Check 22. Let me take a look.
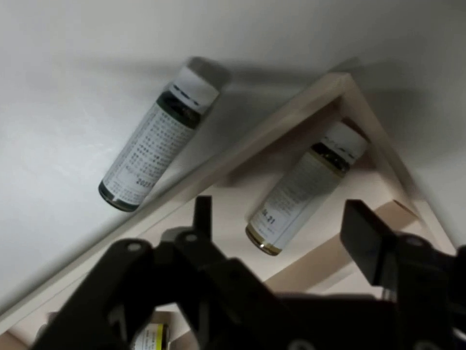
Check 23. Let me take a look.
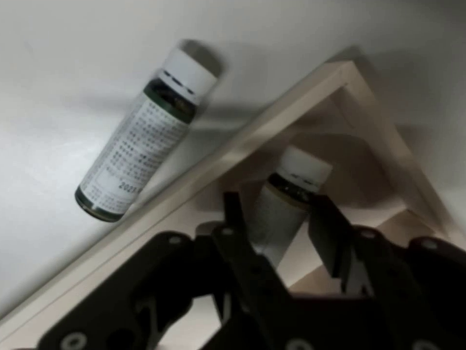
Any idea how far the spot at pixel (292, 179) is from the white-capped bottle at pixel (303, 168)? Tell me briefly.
Close to 0.7 cm.

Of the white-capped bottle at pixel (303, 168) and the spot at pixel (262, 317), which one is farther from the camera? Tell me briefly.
That's the white-capped bottle at pixel (303, 168).

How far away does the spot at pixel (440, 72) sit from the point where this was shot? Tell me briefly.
The depth is 17.1 cm.

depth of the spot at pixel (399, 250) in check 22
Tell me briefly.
Its depth is about 11.8 cm.

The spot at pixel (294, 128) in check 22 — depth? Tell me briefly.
Roughly 19.5 cm from the viewpoint.

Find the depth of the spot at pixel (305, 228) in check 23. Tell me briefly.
Looks like 18.3 cm.

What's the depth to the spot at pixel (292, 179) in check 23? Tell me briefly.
Around 15.1 cm.

